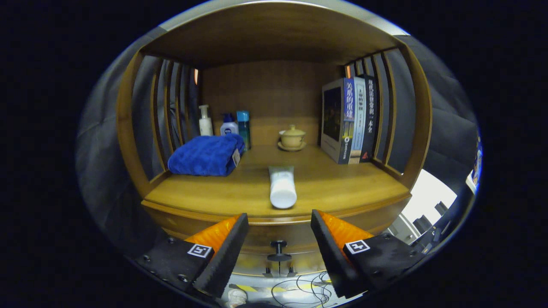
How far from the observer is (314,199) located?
22.9cm

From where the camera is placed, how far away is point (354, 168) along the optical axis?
330 millimetres

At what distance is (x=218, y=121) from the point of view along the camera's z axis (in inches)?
19.82

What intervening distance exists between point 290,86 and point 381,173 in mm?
451

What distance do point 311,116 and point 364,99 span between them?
248 mm

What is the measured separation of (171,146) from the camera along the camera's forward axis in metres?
0.310

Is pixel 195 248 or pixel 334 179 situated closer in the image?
pixel 195 248

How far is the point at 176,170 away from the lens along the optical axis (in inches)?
11.42

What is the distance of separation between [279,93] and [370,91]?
0.323m

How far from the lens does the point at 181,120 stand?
35.4cm

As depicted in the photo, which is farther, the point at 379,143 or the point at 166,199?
the point at 379,143

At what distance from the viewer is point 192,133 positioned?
42.4 cm

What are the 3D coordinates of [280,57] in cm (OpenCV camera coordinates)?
(1.0, -43.2, 38.5)

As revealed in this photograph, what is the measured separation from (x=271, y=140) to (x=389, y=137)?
1.366 ft

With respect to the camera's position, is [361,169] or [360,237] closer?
[360,237]

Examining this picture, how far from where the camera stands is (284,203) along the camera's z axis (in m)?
0.200

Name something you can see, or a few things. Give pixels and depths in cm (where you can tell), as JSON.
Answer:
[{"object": "saucer", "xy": [292, 149], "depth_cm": 45.8}, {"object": "white tube", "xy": [282, 187], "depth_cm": 19.7}, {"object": "dark round knob", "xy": [279, 250]}, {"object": "folded blue towel", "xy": [205, 155], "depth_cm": 29.8}]

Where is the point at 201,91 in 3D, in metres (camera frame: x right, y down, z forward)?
(-0.308, -0.314, 0.440)
